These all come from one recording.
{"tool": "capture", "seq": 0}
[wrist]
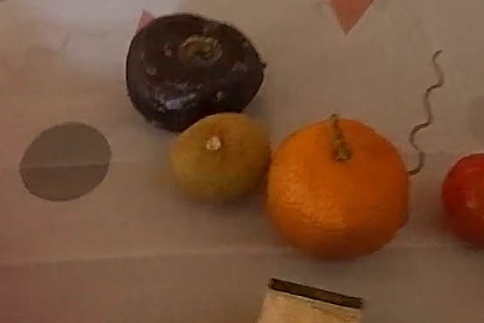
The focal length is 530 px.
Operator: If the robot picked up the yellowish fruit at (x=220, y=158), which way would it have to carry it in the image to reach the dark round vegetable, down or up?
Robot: up
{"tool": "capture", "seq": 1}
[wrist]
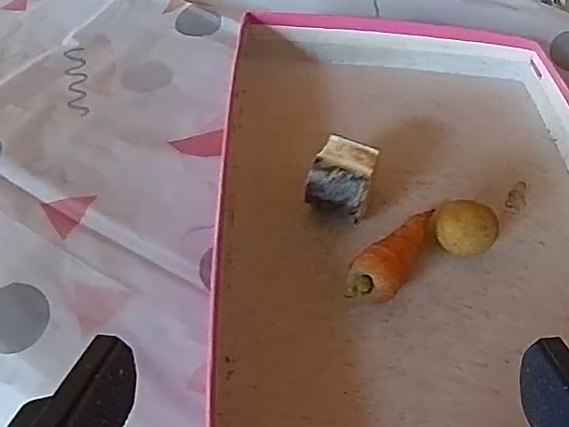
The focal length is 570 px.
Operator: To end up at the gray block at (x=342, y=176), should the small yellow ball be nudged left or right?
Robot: left
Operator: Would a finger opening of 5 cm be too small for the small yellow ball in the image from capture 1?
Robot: no
